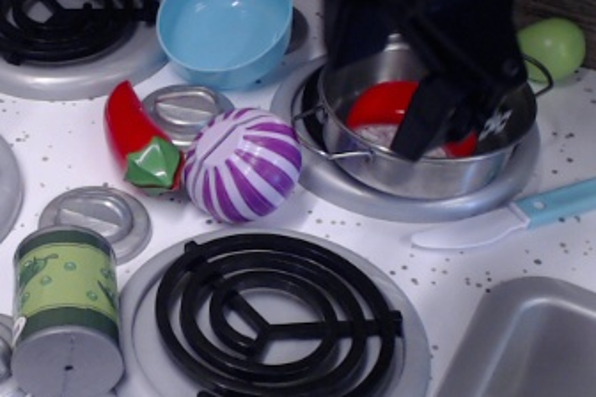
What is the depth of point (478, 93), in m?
0.367
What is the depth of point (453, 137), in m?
0.409
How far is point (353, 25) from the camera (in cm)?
41.7
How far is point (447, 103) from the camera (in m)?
0.365
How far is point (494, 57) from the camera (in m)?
0.352
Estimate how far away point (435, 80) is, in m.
0.367
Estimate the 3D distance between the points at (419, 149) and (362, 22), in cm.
6.0
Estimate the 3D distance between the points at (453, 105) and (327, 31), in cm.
7.5
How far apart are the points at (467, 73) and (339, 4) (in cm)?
6.3
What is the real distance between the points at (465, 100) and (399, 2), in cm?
4.0
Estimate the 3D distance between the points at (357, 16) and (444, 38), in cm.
6.2
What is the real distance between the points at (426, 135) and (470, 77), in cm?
2.9
